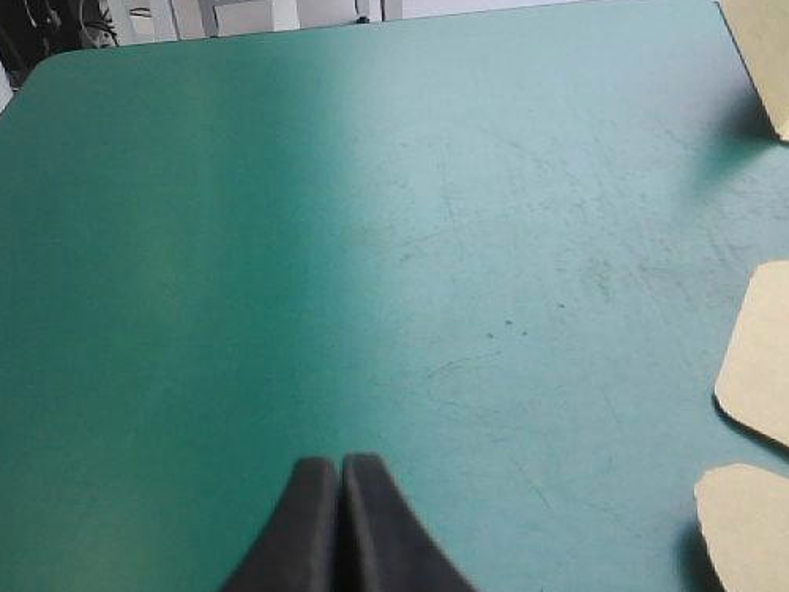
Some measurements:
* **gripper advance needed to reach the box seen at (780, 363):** 7.9 in
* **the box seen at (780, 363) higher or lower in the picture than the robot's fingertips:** higher
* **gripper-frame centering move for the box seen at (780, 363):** 7.5 in to the right, 2.7 in down
